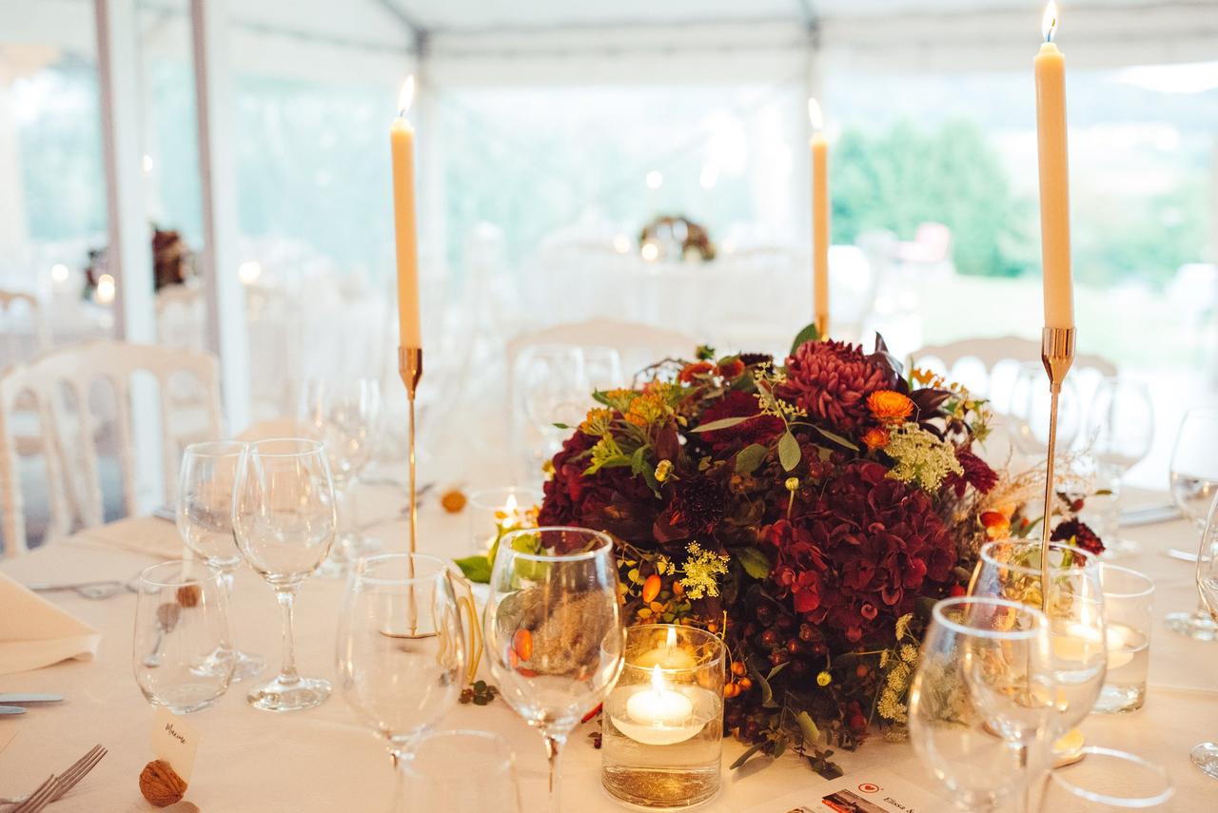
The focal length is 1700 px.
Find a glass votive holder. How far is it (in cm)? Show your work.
Position in the image: (1126, 638)
Edges: (1123, 711), (1128, 569)
Apparent size = √((1128 − 1123)² + (711 − 569)²) = 142 px
Actual size ≈ 9.8 cm
Depth = focal length × actual size ÷ apparent size = 1700 × 9.8 ÷ 142 = 117.3 cm
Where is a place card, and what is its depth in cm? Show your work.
Position in the image: (174, 742)
Edges: (160, 706), (189, 782)
Apparent size = √((189 − 160)² + (782 − 706)²) = 81 px
Actual size ≈ 5.1 cm
Depth = focal length × actual size ÷ apparent size = 1700 × 5.1 ÷ 81 = 107.0 cm
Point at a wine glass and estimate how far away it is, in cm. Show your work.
Position in the image: (284, 543)
Edges: (282, 438), (289, 708)
Apparent size = √((289 − 282)² + (708 − 438)²) = 270 px
Actual size ≈ 18.7 cm
Depth = focal length × actual size ÷ apparent size = 1700 × 18.7 ÷ 270 = 117.7 cm
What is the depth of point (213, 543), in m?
1.245
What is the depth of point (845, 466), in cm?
111.6
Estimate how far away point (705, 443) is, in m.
1.182
